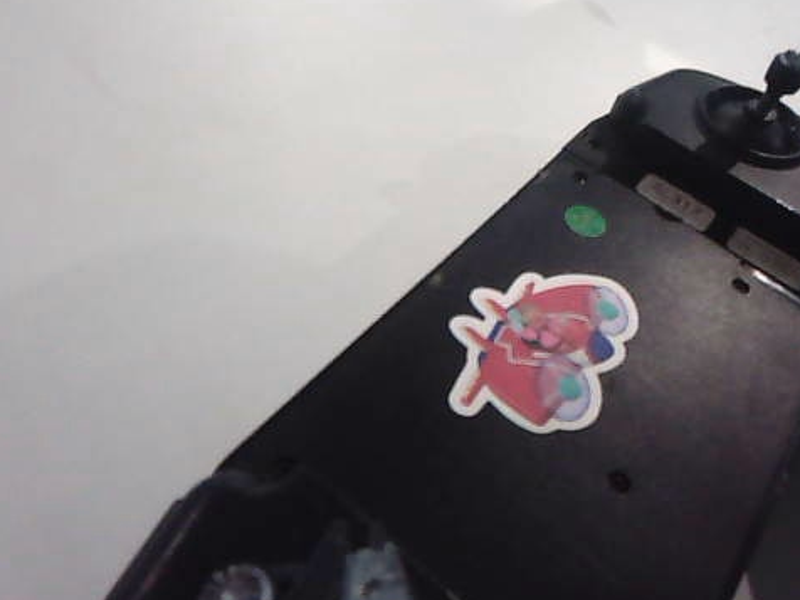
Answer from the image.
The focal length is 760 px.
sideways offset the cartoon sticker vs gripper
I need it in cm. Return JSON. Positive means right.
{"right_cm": 3.1}
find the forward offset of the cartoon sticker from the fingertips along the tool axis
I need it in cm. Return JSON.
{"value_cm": 6.0}
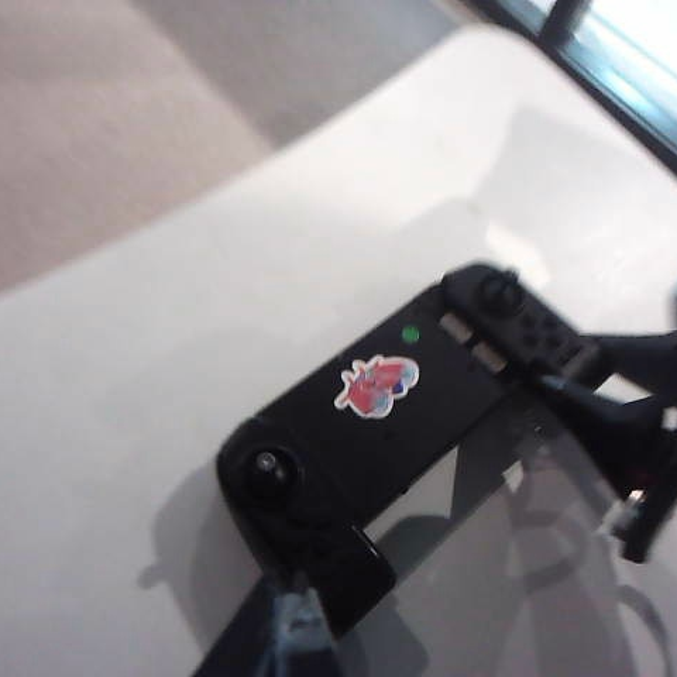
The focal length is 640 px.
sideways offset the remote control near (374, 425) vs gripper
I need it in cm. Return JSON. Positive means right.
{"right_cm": 2.4}
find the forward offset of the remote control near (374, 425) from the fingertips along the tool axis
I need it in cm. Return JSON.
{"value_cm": 20.9}
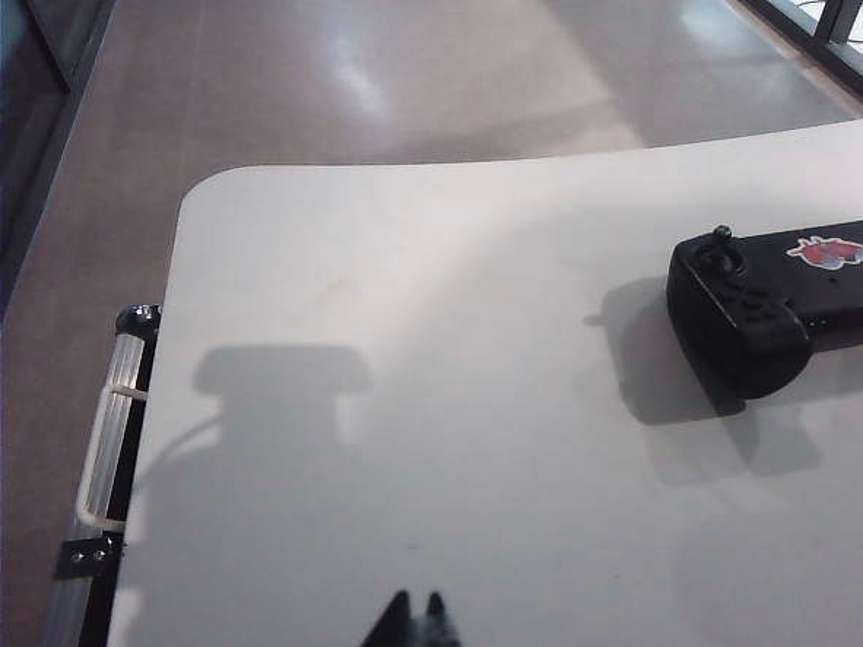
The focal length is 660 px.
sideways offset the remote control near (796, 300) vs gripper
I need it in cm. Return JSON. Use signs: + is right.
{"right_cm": 18.3}
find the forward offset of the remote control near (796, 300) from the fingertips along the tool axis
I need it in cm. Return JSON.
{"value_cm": 27.5}
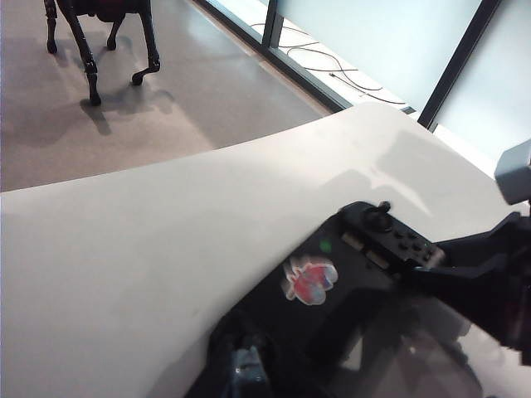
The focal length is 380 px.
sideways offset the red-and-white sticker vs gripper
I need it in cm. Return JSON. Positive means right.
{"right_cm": 3.8}
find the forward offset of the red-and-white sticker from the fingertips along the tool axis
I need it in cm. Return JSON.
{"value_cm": 17.8}
